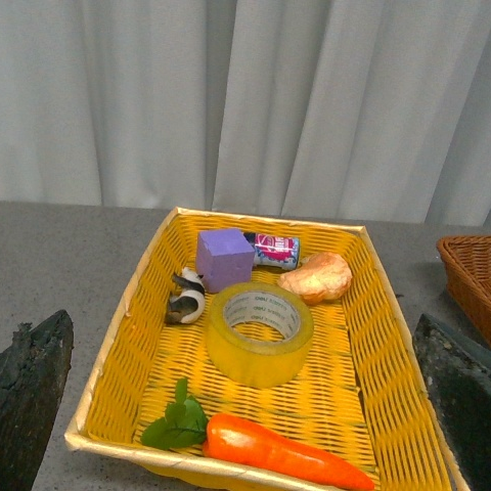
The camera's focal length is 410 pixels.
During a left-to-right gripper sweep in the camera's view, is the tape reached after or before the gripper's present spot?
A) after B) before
A
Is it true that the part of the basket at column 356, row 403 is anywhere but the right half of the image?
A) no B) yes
A
